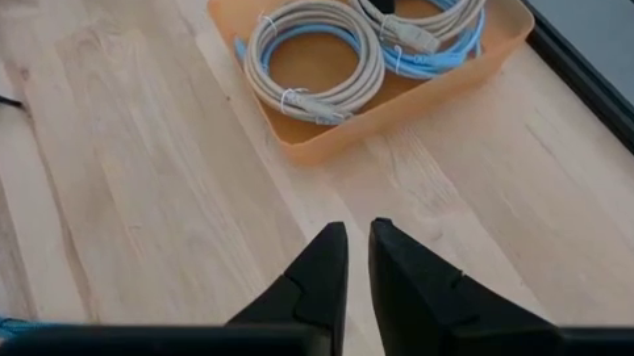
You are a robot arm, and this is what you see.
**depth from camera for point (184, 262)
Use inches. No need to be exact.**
15

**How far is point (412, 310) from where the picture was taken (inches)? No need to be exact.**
3

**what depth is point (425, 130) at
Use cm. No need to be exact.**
41

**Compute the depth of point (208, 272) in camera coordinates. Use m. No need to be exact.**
0.38

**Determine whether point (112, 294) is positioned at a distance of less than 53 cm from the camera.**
yes

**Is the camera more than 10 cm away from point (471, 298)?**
no

